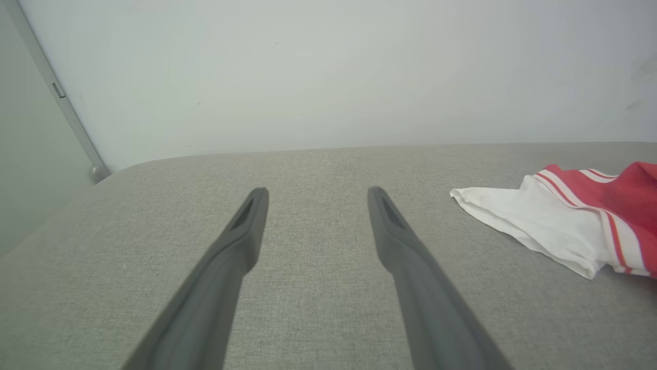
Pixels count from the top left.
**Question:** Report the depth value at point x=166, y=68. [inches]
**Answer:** 22.1

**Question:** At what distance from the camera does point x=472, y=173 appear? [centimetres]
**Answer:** 33.8

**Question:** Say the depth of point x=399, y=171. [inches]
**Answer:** 13.9

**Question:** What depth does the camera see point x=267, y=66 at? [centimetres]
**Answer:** 55.3

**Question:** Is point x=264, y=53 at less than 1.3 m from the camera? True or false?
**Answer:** True.

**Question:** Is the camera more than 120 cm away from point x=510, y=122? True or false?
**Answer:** False.

